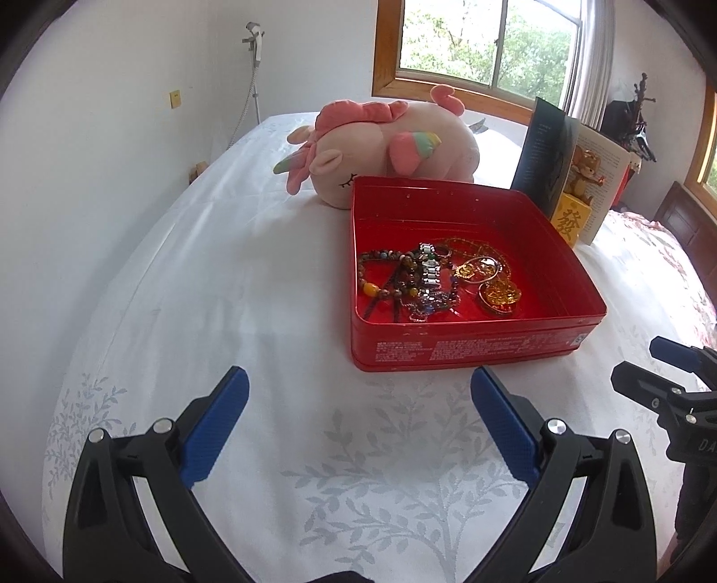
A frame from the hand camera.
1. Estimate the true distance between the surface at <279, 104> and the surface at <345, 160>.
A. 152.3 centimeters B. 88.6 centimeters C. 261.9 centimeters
A.
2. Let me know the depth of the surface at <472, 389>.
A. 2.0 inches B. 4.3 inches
B.
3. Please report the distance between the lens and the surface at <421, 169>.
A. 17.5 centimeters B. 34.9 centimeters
B.
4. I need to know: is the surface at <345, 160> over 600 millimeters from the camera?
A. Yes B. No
B.
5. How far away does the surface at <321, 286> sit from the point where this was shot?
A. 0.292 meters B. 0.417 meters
A.
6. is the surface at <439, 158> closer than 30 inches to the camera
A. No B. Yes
B.
